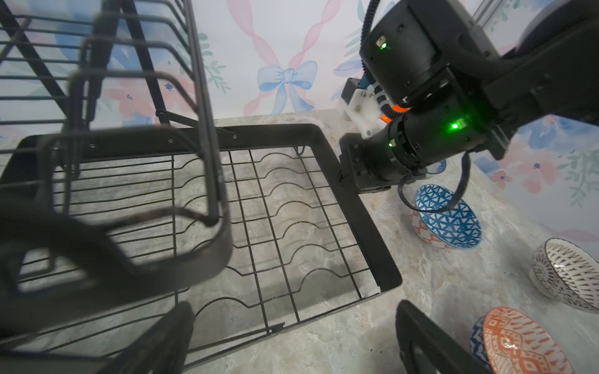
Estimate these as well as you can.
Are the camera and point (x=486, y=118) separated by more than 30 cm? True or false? False
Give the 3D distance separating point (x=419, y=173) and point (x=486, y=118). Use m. Around 0.073 m.
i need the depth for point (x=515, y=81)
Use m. 0.130 m from the camera.
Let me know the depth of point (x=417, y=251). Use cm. Roughly 36.6 cm from the viewpoint.
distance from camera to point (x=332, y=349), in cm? It's 25.8 cm away.
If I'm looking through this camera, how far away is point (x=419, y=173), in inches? Roughly 8.6 in from the viewpoint.
